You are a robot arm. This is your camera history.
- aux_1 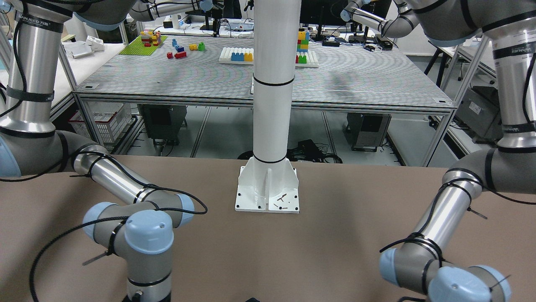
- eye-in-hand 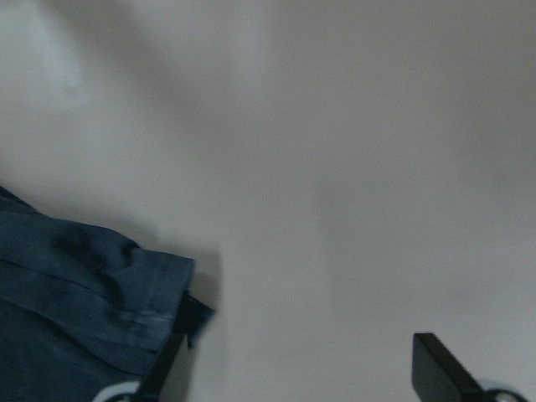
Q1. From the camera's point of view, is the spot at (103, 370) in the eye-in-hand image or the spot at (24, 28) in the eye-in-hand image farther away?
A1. I think the spot at (24, 28) in the eye-in-hand image.

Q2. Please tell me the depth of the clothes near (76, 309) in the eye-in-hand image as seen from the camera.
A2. Maybe 263 mm.

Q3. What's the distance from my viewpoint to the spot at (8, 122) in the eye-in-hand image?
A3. About 314 mm from the camera.

